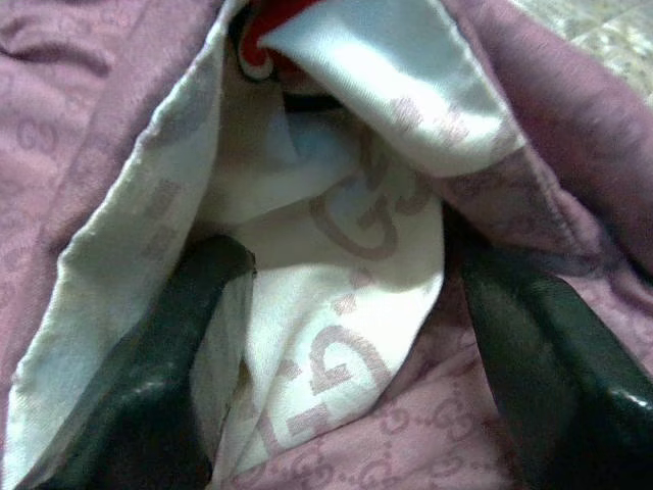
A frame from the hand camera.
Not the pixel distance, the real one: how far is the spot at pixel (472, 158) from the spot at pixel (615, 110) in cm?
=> around 2.4cm
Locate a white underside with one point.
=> (336, 235)
